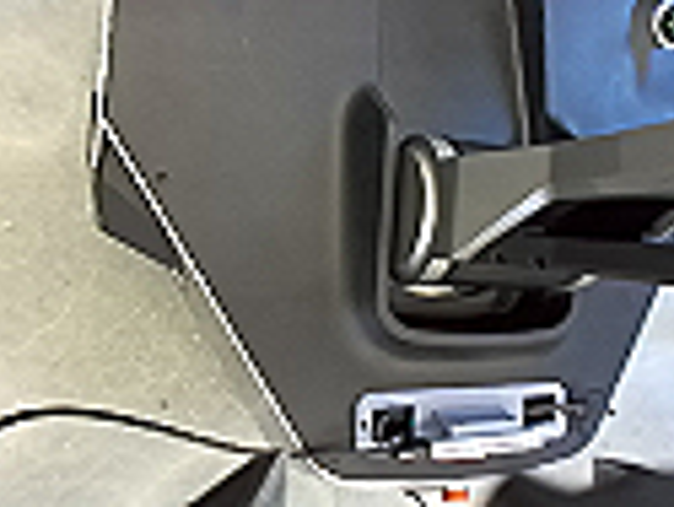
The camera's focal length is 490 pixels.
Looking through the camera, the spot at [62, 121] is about 0.619 metres away.
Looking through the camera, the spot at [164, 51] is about 0.399 metres away.
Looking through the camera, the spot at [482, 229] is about 0.322 metres away.
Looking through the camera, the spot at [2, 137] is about 0.608 metres away.
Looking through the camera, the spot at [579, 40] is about 0.528 metres away.
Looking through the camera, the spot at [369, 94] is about 0.434 metres away.
